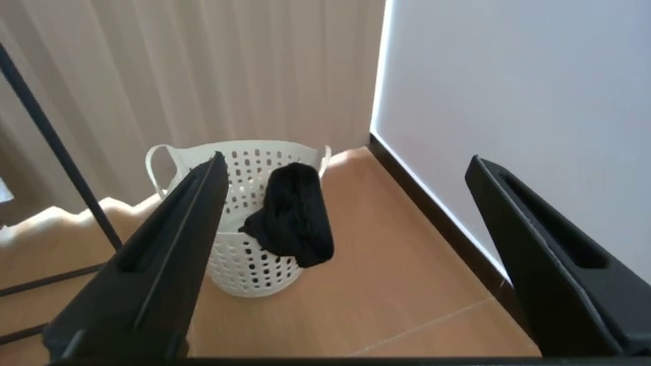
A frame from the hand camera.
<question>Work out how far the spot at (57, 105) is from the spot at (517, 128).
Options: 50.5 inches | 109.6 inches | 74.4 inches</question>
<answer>50.5 inches</answer>
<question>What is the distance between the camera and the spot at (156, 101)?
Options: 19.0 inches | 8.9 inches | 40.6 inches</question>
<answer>40.6 inches</answer>
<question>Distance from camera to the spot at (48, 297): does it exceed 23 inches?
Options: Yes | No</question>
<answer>Yes</answer>
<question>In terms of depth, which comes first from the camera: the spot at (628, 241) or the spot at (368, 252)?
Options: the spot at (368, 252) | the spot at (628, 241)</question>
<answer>the spot at (628, 241)</answer>
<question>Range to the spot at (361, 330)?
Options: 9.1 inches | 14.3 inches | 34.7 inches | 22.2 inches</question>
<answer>34.7 inches</answer>
